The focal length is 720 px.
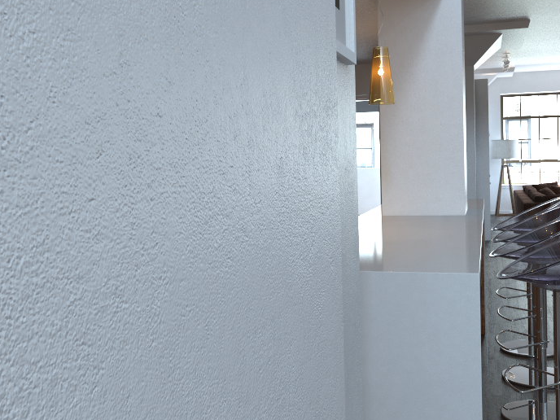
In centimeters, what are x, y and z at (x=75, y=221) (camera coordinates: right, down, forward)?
(-8, 0, 29)

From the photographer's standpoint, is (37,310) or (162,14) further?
(162,14)

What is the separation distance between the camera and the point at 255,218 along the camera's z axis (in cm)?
51

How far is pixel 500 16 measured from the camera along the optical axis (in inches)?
350

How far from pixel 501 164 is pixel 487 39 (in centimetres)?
638

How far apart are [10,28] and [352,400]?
1.27 m

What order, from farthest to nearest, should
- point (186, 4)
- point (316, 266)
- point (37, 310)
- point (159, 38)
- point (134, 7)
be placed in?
1. point (316, 266)
2. point (186, 4)
3. point (159, 38)
4. point (134, 7)
5. point (37, 310)

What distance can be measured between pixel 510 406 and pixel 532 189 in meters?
9.73

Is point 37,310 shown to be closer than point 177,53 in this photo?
Yes

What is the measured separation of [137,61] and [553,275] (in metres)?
2.67

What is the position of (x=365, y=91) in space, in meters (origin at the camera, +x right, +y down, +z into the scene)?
(1.11, -1.53, 9.28)

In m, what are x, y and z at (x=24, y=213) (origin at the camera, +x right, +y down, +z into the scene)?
(-0.09, 0.00, 0.26)

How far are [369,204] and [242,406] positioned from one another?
15.9m

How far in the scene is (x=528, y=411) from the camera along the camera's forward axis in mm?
3647

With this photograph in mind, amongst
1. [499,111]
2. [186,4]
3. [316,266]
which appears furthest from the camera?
[499,111]

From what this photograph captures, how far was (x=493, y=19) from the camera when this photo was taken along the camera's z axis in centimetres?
903

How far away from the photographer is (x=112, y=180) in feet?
1.04

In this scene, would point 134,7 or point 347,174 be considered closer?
point 134,7

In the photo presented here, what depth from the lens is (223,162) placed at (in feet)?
1.48

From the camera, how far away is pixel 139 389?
341mm

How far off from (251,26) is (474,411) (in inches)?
98.7

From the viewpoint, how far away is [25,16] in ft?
0.84

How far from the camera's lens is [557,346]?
2946mm
